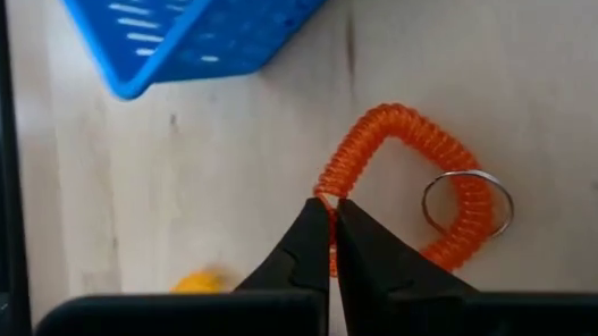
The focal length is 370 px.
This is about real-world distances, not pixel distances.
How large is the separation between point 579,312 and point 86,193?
8.61 inches

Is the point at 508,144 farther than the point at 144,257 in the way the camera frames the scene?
No

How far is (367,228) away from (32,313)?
0.806ft

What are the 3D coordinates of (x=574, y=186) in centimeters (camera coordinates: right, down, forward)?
(7.5, 0.5, 9.9)

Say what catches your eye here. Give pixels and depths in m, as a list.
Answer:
- desk [528, 53]: 0.102 m

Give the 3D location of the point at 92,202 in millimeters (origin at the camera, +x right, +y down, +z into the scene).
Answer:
(-112, 19, 199)

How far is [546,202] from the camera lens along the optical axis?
0.335 ft

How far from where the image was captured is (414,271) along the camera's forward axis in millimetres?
65

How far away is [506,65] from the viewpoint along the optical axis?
0.10 m

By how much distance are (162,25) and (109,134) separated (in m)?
0.09

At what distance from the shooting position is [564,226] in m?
0.10

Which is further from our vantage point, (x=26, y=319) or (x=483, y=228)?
(x=26, y=319)

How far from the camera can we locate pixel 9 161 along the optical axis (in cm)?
23.8

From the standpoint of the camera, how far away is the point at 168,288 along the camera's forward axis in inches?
6.82

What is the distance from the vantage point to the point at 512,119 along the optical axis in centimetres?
10.5

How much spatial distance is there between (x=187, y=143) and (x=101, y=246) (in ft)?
0.27

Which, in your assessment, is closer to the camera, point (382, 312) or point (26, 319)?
point (382, 312)

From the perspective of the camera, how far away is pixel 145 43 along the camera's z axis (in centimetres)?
11.8
